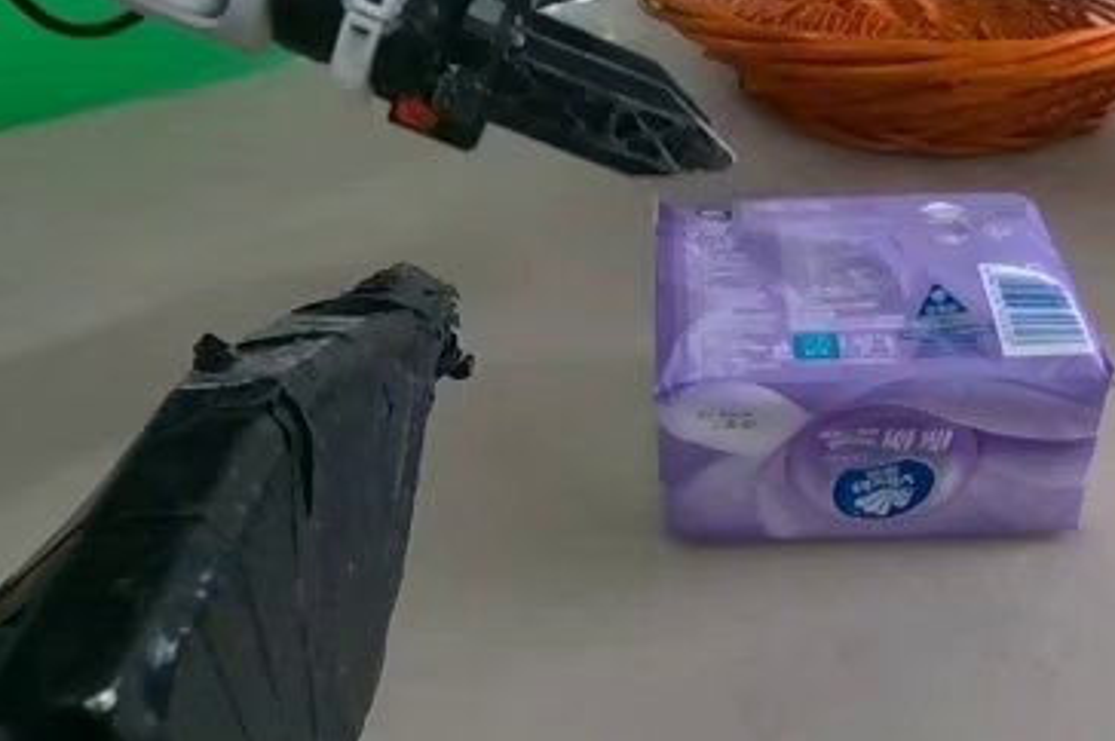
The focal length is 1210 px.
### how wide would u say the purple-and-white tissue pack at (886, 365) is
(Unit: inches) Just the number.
5

